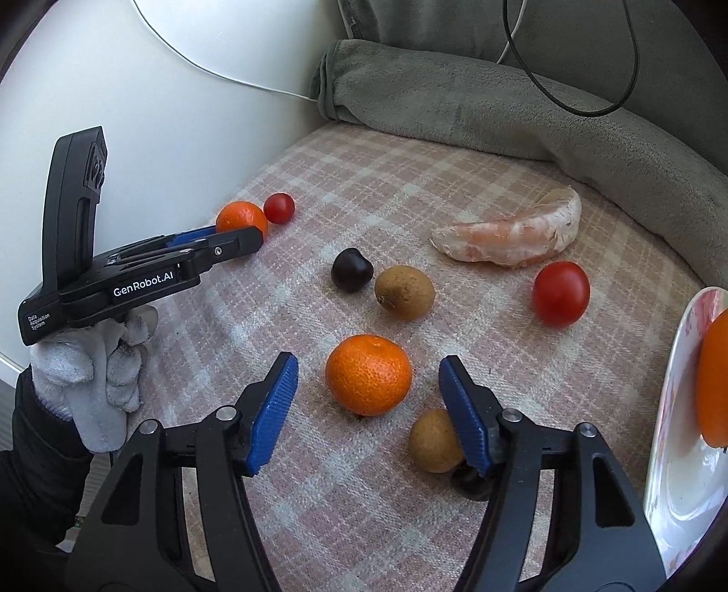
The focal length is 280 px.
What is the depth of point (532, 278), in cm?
13.9
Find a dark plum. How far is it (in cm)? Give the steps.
Position in the image: (351, 269)
Endpoints: (336, 257), (365, 286)
Size in the image = √((365 − 336)² + (286 − 257)²) = 41 px
Actual size ≈ 2.3 cm
Distance = focal length × actual size / size in the image = 280 × 2.3 / 41 = 15.7 cm
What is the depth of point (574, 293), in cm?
10.4
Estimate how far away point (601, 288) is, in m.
0.12
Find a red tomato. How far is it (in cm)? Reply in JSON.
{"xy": [561, 292], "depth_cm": 10.8}
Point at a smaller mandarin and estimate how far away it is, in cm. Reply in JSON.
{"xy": [369, 380], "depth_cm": 10.5}
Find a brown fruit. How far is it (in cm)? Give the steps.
Position in the image: (404, 292)
Endpoints: (381, 273), (429, 311)
Size in the image = √((429 − 381)² + (311 − 273)²) = 61 px
Actual size ≈ 3.0 cm
Distance = focal length × actual size / size in the image = 280 × 3.0 / 61 = 13.8 cm
